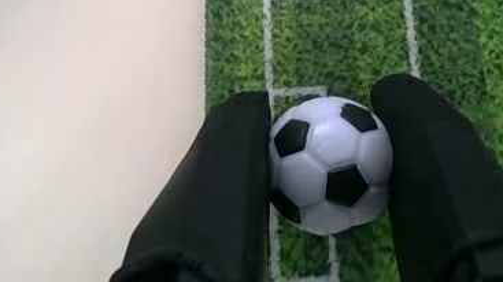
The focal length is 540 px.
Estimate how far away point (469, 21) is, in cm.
11.4
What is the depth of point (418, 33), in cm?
11.4
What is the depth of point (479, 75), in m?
0.111
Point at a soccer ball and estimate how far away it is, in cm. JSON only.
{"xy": [332, 163], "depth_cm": 8.1}
